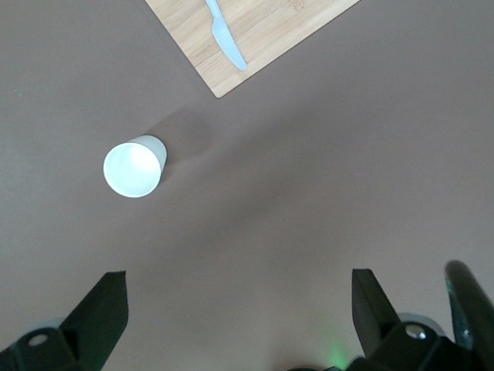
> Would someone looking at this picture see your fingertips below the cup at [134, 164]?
Yes.
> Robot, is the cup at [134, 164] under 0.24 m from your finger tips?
No.
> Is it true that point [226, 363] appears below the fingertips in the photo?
Yes.
